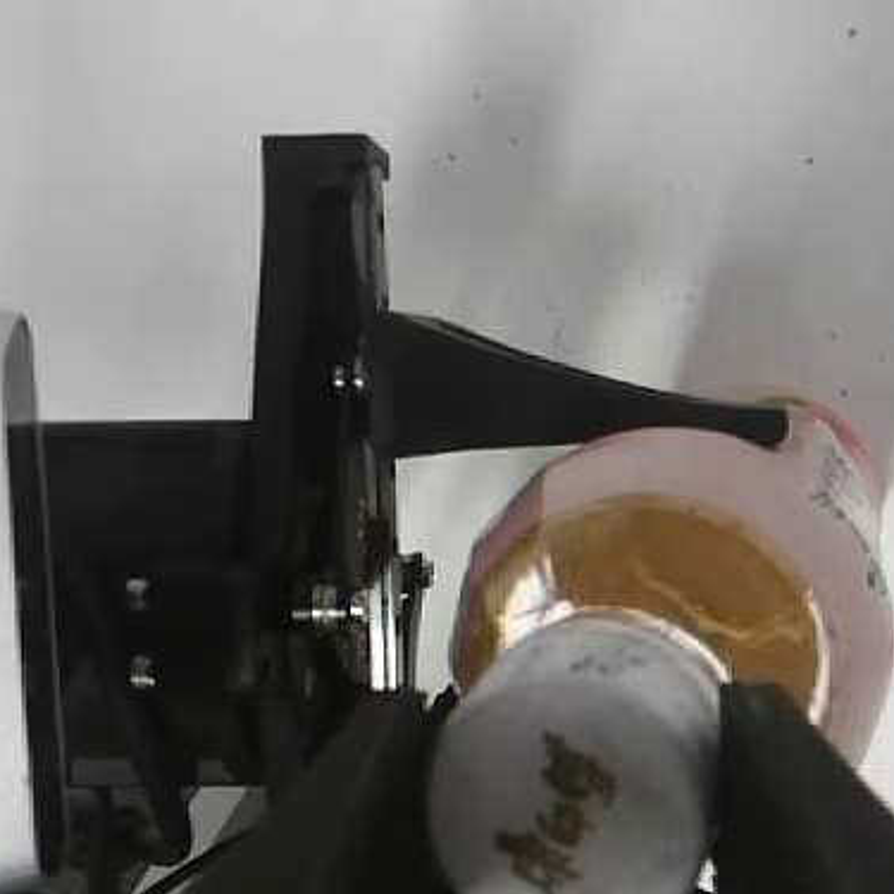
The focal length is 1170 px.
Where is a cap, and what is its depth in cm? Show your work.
Pixel: (570, 773)
Endpoints: (433, 768), (711, 792)
Size in pixels = √((711 - 433)² + (792 - 768)²) = 279 px
Real size ≈ 2.6 cm
Depth = focal length · real size / size in pixels = 1170 · 2.6 / 279 = 10.9 cm
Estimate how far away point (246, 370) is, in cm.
35.0
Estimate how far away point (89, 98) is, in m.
0.34
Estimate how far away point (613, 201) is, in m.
0.31
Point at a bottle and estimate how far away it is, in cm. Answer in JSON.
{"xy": [666, 566], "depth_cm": 14.9}
